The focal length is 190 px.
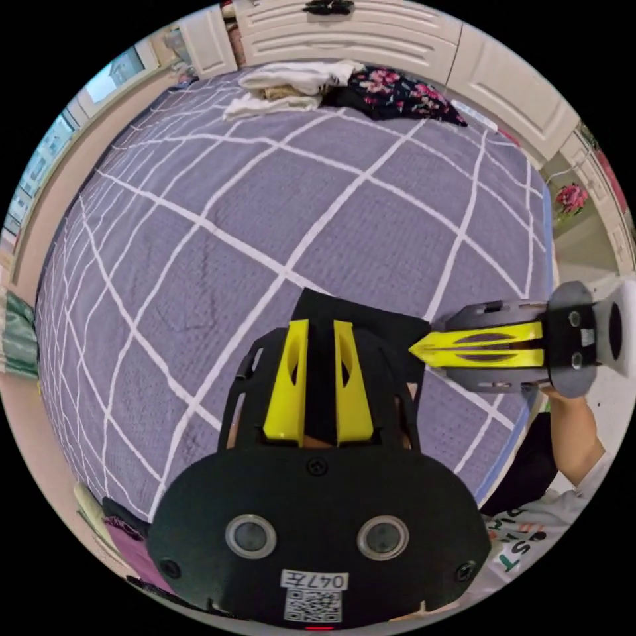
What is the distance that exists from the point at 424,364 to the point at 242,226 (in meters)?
0.25

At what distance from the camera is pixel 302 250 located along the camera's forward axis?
189mm

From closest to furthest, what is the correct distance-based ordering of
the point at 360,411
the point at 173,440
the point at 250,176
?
the point at 360,411 < the point at 173,440 < the point at 250,176

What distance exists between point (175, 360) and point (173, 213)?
223mm

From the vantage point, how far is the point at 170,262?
0.19m

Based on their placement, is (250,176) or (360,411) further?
(250,176)

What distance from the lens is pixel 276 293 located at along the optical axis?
182 mm

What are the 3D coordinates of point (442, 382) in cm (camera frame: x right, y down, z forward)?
(12.9, 6.3, 16.3)

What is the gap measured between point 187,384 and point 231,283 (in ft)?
0.40

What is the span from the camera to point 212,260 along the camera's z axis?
0.624ft

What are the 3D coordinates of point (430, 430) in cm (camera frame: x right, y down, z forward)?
(11.6, 11.4, 15.5)

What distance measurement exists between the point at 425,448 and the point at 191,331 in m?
0.28

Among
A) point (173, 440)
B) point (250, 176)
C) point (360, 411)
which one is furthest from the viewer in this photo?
point (250, 176)

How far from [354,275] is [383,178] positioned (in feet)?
0.53

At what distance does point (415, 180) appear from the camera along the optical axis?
0.665 feet

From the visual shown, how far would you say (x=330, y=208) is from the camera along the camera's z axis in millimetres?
196

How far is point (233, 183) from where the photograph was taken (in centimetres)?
20.7

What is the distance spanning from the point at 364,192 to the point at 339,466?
0.26m

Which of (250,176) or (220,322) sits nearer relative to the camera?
(220,322)

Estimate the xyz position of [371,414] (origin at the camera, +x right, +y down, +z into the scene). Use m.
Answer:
(0.020, 0.037, 0.067)

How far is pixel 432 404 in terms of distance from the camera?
160 millimetres

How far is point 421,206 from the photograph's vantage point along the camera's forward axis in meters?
0.20

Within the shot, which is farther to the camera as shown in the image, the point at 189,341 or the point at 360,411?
the point at 189,341
